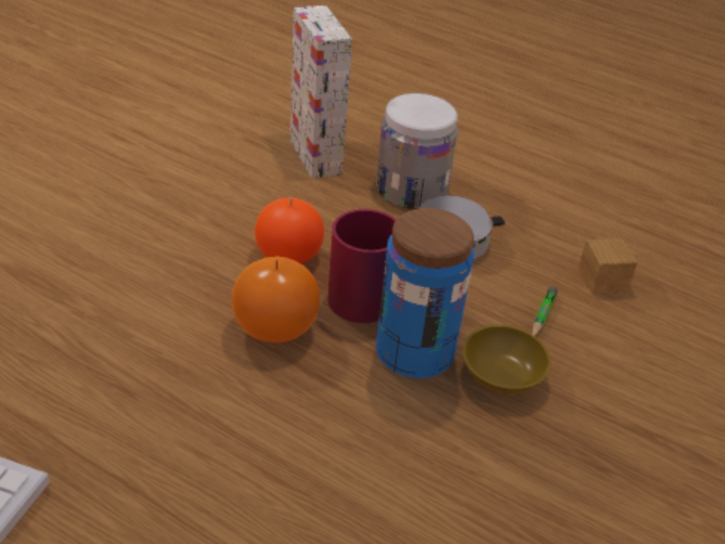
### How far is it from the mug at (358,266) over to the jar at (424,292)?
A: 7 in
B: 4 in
B

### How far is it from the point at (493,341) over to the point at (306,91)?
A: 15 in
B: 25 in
A

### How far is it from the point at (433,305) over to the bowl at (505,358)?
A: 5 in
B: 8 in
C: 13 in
A

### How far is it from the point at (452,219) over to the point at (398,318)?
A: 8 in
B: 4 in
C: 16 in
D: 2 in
B

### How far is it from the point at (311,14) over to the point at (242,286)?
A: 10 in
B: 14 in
B

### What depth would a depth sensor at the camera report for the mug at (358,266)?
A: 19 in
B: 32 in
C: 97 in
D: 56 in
B

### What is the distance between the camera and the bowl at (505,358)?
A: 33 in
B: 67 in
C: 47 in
A

